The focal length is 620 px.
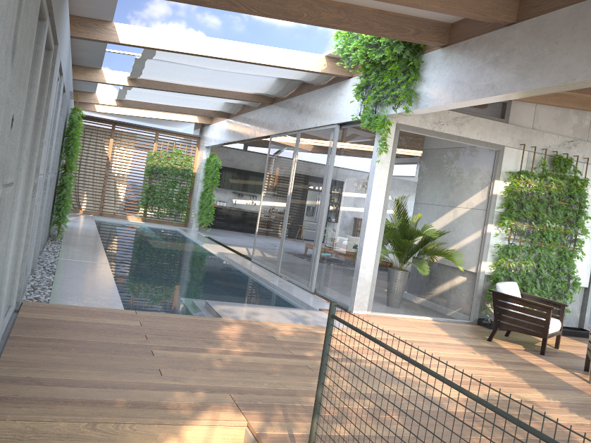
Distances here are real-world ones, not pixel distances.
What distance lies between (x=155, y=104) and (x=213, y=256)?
5.30 meters

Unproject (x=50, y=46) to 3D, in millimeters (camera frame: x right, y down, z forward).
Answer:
(-2151, -1540, 5454)

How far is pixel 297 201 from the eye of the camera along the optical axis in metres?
11.2

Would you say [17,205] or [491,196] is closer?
[17,205]

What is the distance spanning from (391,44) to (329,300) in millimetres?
3922

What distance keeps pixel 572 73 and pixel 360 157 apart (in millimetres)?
4201

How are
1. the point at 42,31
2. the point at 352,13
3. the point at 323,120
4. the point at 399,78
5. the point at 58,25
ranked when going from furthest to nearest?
1. the point at 323,120
2. the point at 399,78
3. the point at 352,13
4. the point at 58,25
5. the point at 42,31

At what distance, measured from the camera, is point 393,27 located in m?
6.91

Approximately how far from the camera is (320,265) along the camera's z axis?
33.0 feet

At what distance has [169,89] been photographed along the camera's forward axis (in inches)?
506

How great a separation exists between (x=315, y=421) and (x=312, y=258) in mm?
7124

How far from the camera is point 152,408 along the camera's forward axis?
12.5 ft

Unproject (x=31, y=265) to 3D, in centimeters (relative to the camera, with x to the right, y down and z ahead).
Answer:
(-322, 53, 764)

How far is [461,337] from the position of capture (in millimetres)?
7943

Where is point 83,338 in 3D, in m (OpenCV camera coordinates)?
(-1.73, 0.96, 5.13)

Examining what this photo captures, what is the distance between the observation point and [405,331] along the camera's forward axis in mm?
7727

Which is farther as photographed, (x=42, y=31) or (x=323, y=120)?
(x=323, y=120)

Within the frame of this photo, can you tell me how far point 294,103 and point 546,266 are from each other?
218 inches

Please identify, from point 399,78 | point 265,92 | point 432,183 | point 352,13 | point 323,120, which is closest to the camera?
point 352,13

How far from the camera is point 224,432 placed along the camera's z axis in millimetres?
3778

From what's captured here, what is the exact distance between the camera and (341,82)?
9986 mm

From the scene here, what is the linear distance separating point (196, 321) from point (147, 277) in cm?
324

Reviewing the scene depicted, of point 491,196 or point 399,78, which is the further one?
point 491,196
